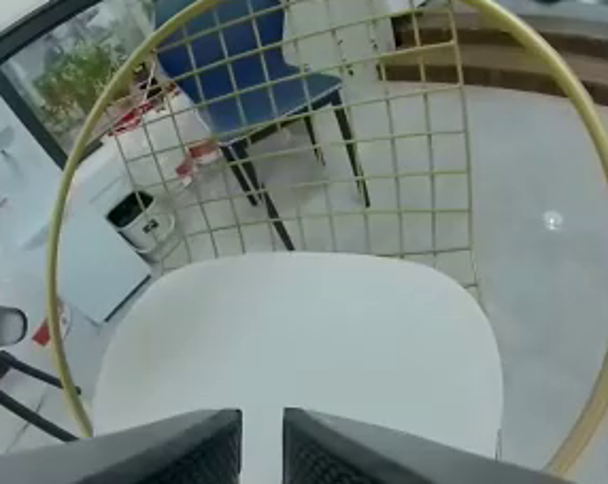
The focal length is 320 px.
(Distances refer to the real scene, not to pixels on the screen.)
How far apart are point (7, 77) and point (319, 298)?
1.638 meters

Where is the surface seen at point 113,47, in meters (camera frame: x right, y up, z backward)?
(-0.938, 1.013, -1.326)

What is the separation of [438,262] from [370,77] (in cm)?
126.4

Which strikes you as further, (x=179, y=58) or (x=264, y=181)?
(x=264, y=181)

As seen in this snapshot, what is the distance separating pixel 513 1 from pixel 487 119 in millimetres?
1065

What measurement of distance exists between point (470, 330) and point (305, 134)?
134.6 cm

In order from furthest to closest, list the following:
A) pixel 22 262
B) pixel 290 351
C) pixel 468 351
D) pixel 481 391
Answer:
pixel 22 262
pixel 290 351
pixel 468 351
pixel 481 391

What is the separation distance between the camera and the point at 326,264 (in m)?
0.361

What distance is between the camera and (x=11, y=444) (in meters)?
0.737

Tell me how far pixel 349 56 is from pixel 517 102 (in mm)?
817

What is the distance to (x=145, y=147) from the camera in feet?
3.651

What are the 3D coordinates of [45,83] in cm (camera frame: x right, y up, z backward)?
(-116.7, 75.8, -112.0)

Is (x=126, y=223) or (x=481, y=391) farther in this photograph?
(x=126, y=223)

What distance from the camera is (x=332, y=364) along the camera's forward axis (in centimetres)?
28.5

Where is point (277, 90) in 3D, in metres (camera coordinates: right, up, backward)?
(-0.073, 0.462, -0.925)

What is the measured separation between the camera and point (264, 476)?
0.228m

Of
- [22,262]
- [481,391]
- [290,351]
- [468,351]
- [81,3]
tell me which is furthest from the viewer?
[81,3]

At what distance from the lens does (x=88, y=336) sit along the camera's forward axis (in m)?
1.004

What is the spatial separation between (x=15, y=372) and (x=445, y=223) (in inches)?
68.53

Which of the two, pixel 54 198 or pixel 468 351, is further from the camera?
pixel 54 198

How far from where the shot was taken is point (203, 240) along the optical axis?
1.204 m

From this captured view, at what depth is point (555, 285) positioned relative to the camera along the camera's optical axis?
0.708 metres

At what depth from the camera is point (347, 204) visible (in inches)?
43.94
